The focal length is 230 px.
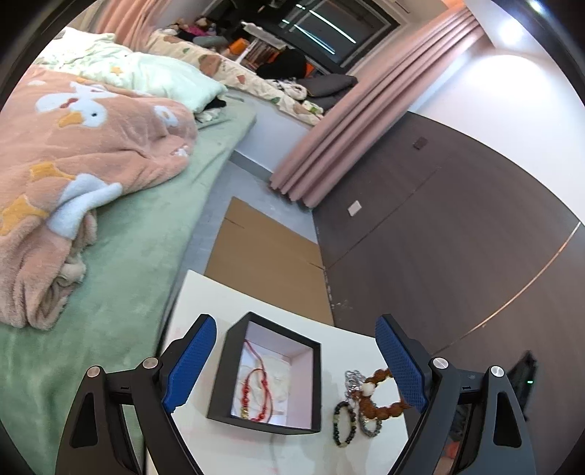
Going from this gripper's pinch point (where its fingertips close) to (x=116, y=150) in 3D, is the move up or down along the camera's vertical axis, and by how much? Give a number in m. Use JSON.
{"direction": "up", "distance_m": 0.197}

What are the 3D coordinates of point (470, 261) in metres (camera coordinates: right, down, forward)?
(0.655, 0.027, 0.648)

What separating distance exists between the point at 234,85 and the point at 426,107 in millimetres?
1384

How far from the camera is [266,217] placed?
137.1 cm

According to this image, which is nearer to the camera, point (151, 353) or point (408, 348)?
point (408, 348)

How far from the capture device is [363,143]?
139.1 centimetres

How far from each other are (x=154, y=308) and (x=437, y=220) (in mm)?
1039

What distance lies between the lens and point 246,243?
110.2 cm

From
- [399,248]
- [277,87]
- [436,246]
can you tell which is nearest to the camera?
[436,246]

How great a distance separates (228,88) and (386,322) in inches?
64.70

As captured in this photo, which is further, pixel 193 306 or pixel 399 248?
pixel 399 248

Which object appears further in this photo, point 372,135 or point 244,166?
point 244,166

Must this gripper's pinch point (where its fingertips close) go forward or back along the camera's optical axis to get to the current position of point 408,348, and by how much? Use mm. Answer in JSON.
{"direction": "back", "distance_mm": 53}

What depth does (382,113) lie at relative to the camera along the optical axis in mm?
1253

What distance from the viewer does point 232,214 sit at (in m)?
1.179

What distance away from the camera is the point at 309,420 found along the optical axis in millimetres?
195

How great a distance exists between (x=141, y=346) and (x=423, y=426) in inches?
9.64

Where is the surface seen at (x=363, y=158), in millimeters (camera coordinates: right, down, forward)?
(532, -745, 1570)

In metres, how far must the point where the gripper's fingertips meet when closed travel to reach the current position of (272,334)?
0.137

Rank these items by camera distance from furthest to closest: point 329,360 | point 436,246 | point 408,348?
point 436,246 → point 329,360 → point 408,348

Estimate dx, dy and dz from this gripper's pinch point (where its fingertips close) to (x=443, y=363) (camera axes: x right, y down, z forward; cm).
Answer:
(5.8, 0.8, -6.5)

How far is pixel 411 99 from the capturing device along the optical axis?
3.715ft

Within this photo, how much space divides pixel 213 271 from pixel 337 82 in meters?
1.684

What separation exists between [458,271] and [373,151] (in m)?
1.160

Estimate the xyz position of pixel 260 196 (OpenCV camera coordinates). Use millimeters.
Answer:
(-232, -399, 1503)

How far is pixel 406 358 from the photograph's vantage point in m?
0.074

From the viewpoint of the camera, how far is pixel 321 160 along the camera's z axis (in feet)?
4.786
